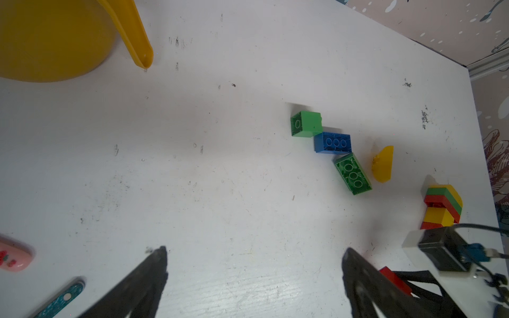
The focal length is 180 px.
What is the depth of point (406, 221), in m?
0.371
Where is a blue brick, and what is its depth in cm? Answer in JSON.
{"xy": [331, 142], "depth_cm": 30.5}
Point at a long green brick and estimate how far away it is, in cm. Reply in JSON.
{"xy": [350, 170], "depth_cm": 31.0}
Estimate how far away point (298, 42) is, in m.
0.345
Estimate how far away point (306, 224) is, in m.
0.287
